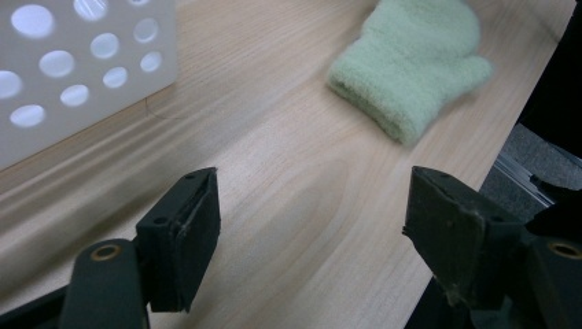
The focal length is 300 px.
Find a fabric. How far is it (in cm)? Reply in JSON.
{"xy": [411, 65], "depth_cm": 16.3}
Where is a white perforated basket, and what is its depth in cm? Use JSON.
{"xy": [88, 50], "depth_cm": 9.4}
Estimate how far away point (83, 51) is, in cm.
9.3
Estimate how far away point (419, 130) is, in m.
0.154
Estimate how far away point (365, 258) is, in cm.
12.7
